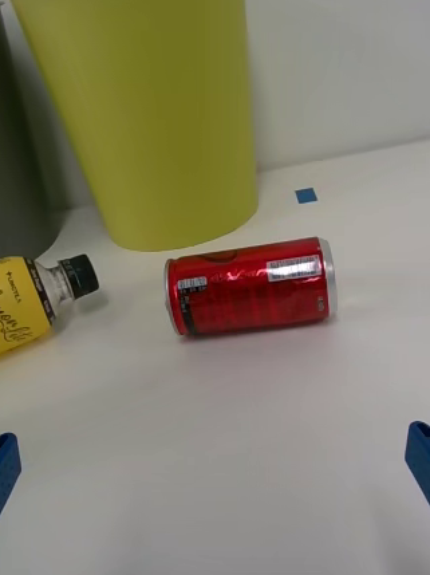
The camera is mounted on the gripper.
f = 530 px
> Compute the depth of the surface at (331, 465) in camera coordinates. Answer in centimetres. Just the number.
24.6
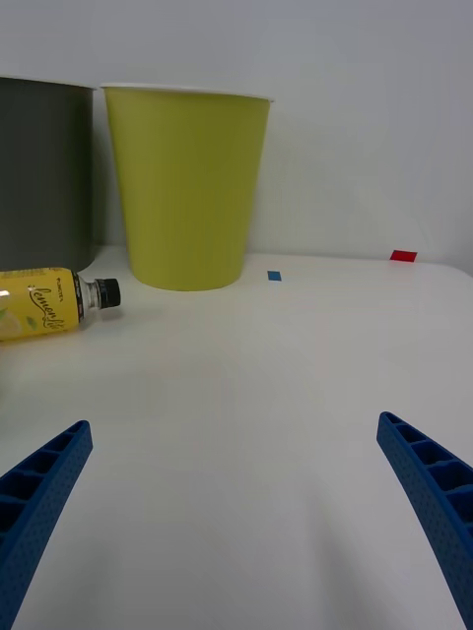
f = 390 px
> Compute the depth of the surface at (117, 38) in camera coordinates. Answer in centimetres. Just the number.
50.6
